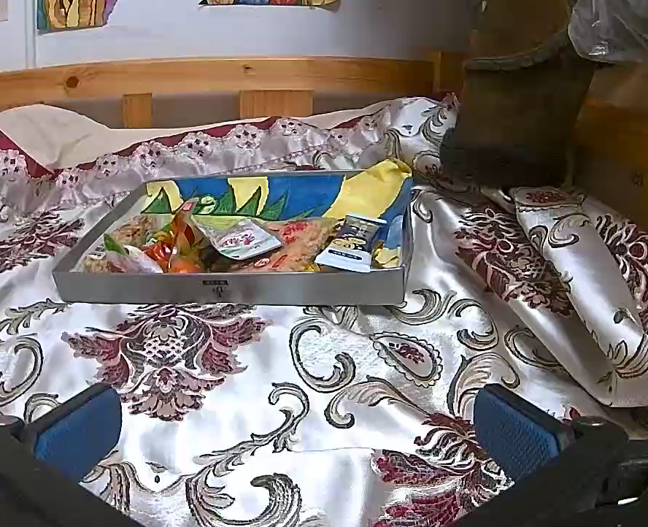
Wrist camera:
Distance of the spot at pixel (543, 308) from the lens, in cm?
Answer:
~41.9 centimetres.
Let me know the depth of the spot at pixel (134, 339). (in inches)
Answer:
~16.9 inches.
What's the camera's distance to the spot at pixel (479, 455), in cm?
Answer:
~31.8 centimetres.
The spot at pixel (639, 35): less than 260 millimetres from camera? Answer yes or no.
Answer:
No.
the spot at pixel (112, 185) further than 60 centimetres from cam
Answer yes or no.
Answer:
Yes.
